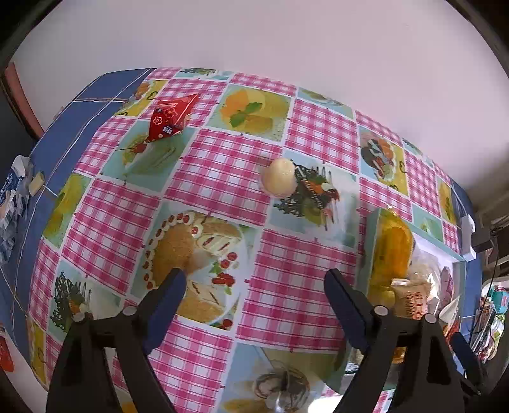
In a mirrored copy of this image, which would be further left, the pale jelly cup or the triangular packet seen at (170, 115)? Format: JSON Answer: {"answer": "the pale jelly cup"}
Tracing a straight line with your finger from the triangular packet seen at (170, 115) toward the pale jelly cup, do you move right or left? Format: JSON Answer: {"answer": "right"}
